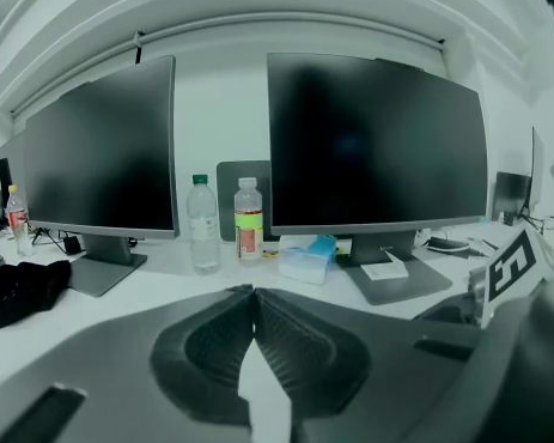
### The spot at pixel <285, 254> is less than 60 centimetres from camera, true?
yes

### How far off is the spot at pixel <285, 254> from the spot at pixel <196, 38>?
100.1 centimetres

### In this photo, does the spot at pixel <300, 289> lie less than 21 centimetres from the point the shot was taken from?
no

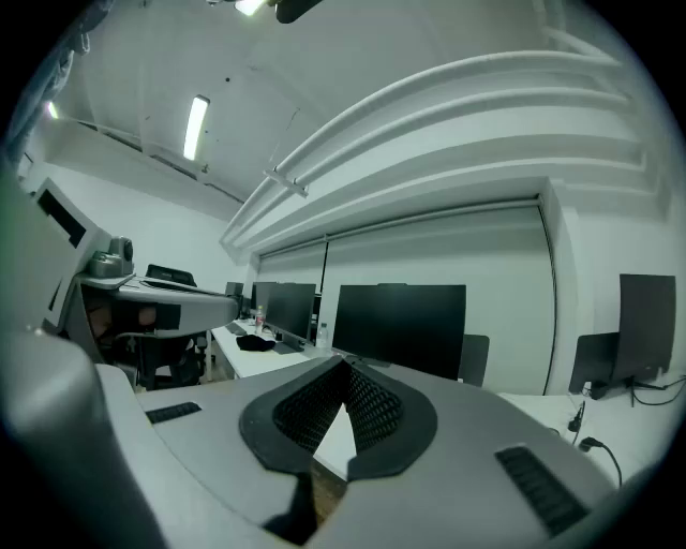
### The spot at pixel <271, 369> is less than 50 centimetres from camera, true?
no

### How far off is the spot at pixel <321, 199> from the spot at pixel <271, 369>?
131.9 centimetres

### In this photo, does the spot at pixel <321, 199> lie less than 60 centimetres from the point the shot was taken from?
no

